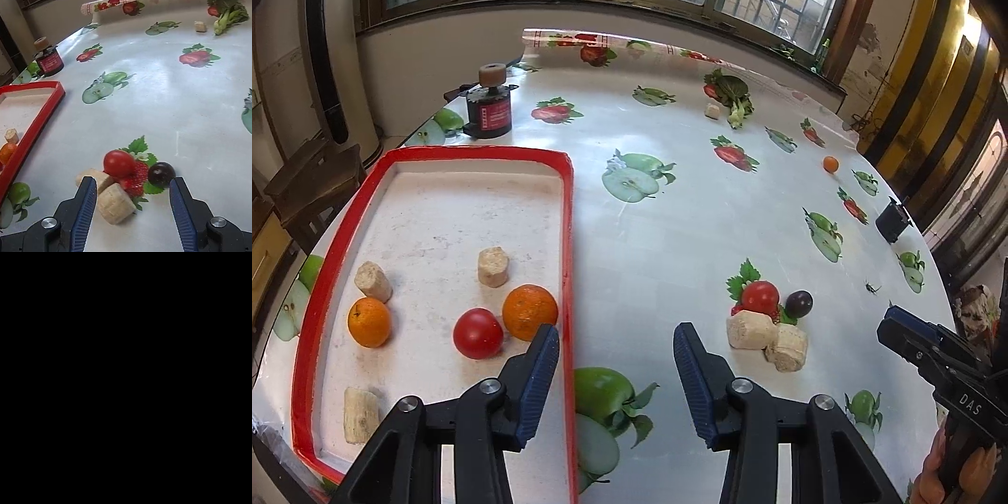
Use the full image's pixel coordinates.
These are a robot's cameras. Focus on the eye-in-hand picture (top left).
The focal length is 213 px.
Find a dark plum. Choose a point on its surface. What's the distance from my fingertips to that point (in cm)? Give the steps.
Where the fingertips would meet: at (133, 186), depth ~ 12.9 cm
Dark plum: at (161, 174), depth ~ 20.0 cm
Ahead = object depth - fingertip depth = 20.0 - 12.9 = 7.1 cm
Right of the fingertips ~ 2.8 cm
Down from the fingertips ~ 0.8 cm
Total distance = sqrt(ahead**2 + right**2 + down**2) = sqrt(7.1**2 + 2.8**2 + 0.8**2) = 7.7 cm
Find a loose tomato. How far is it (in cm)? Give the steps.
Position in the image: (120, 163)
Opposite edges: (104, 155), (132, 173)
Size in the image = sqrt((132 - 104)**2 + (173 - 155)**2) = 33 px
True size ~ 3.5 cm
Depth = focal length * true size / size in the image = 213 * 3.5 / 33 = 22.6 cm
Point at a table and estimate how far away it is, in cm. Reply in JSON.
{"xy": [195, 83], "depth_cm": 31.1}
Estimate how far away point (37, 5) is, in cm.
170.5
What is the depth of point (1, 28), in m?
1.549
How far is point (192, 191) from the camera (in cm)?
20.0
